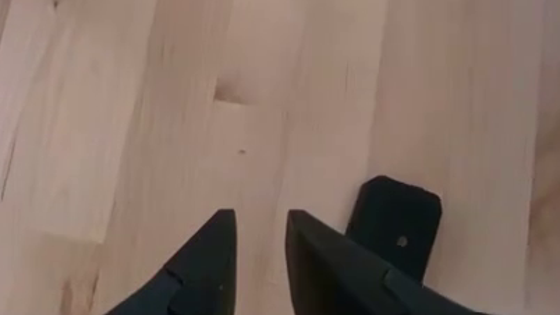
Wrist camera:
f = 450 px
* **depth to pixel [149, 181]:** 257 mm.
* **camera-to-pixel [87, 63] distance:** 266 mm.
* **depth of pixel [27, 216]:** 247 mm.
* **pixel [121, 159] rearward offset from pixel [311, 236]:** 167 mm.
